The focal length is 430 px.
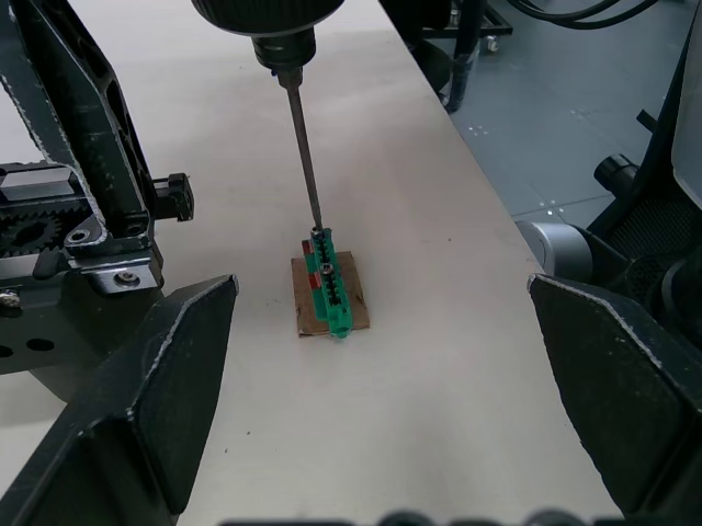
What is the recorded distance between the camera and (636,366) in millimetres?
66

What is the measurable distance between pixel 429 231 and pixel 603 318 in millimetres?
133

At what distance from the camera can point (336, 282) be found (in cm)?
16.7

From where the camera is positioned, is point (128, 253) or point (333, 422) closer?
point (128, 253)

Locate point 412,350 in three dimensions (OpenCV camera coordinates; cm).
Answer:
(2.3, 3.3, 16.2)

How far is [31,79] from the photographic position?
0.083 meters

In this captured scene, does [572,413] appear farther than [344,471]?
No

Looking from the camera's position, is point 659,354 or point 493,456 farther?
point 493,456

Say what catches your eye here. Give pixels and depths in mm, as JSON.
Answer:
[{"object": "small green-and-black block", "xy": [329, 294], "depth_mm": 166}]

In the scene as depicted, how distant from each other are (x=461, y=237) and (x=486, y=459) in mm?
100

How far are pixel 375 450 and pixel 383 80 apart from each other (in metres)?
0.261

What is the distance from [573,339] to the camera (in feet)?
0.275

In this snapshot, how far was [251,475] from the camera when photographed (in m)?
0.131

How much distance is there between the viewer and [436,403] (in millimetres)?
147

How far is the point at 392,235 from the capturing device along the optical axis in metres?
0.203

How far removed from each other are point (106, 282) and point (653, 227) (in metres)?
0.627

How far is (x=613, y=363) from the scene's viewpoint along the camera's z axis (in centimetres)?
7.1

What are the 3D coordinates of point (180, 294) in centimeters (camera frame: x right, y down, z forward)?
(-3.4, 0.7, 8.5)
